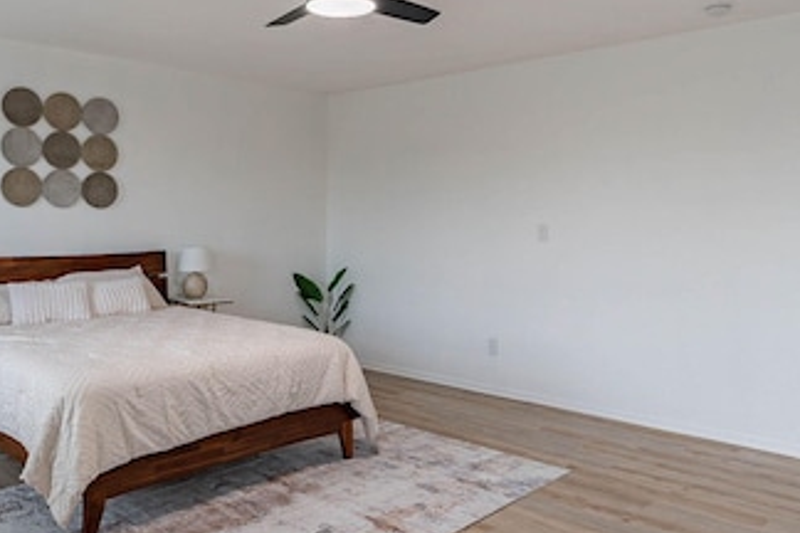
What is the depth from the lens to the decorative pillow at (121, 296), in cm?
499.6
